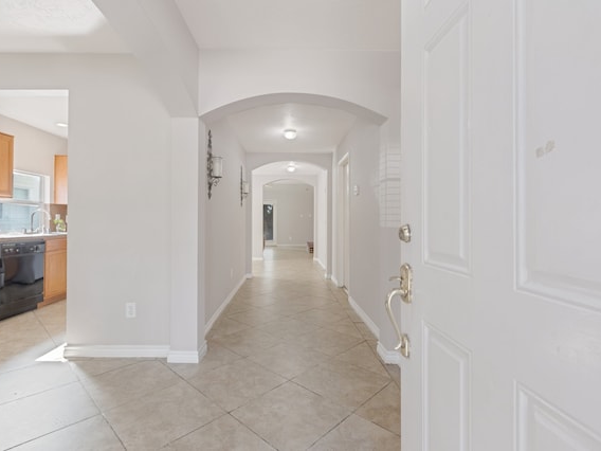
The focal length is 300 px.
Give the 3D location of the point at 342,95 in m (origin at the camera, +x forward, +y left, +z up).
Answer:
(2.40, -0.33, 1.03)

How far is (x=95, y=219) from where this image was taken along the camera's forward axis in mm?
2403

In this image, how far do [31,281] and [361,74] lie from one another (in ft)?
14.3

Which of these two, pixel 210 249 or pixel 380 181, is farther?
pixel 210 249

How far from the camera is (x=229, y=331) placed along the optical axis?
10.0 feet

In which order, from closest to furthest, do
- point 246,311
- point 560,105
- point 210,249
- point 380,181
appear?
point 560,105 < point 380,181 < point 210,249 < point 246,311

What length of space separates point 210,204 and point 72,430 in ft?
6.50

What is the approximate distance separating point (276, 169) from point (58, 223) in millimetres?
4641

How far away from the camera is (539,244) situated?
1.49ft

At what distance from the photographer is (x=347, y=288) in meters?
4.60

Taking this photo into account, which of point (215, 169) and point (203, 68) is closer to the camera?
point (203, 68)

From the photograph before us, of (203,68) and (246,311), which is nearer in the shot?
(203,68)

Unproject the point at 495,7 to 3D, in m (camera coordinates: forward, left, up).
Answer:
(0.52, -0.33, 0.37)

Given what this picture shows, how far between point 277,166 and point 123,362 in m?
5.59

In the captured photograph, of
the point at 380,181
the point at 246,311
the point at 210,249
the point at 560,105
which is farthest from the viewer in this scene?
the point at 246,311

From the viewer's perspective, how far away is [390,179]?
8.06ft

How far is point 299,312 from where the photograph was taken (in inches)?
147

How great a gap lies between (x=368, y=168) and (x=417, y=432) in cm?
260

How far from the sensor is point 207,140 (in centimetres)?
278

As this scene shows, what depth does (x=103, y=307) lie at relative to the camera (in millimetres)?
2415

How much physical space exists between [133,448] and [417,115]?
1.93 m

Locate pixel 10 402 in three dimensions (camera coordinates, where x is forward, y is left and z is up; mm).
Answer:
(1800, 1817, -1106)

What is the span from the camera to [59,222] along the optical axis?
448 cm
